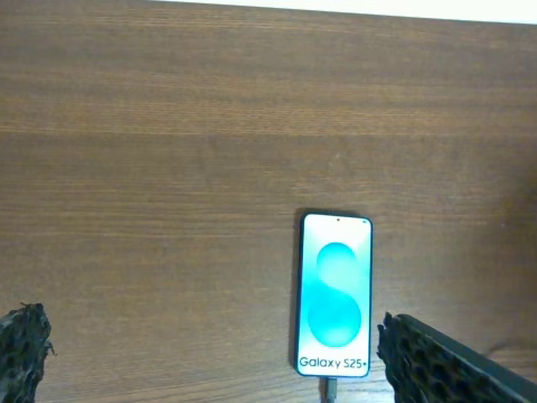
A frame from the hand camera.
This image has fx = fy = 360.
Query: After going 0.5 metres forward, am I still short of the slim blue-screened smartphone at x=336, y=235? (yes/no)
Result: No.
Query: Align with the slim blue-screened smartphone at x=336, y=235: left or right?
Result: Right.
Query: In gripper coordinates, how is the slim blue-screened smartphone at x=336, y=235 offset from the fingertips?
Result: 0.118 metres to the right / 0.122 metres down / 0.248 metres forward.
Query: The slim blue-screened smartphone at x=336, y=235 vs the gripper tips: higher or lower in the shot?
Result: Higher.
